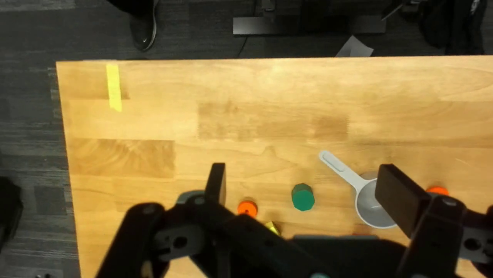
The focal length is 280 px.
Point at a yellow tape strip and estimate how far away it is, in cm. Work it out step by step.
Location: (114, 88)
Edge pixels: (112, 64), (115, 110)
Apparent span = sqrt((115 - 112)^2 + (110 - 64)^2) = 46 px
Physical span ≈ 8.5 cm
Depth = focal length * physical span / apparent span = 280 * 8.5 / 46 = 51.7 cm
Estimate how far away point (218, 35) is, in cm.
120.8
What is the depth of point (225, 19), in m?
1.194
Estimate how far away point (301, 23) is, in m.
1.106
